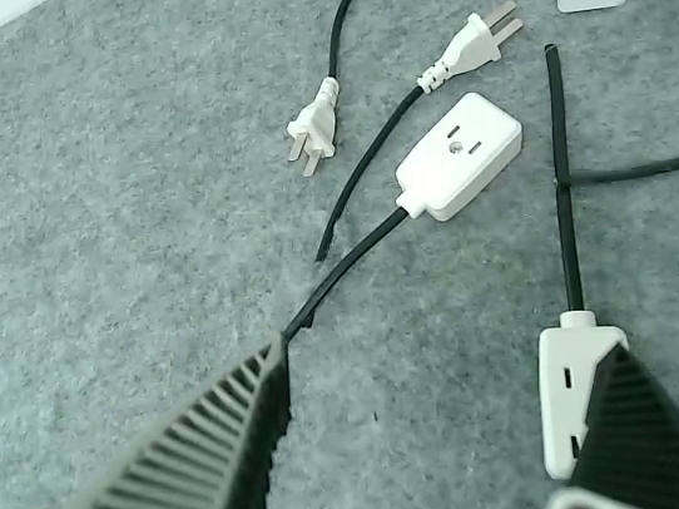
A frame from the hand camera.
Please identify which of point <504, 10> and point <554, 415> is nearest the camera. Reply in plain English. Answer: It's point <554, 415>.
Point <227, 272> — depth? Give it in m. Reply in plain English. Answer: About 0.271 m from the camera.
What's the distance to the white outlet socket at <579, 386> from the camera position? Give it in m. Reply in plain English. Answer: 0.190 m, roughly.
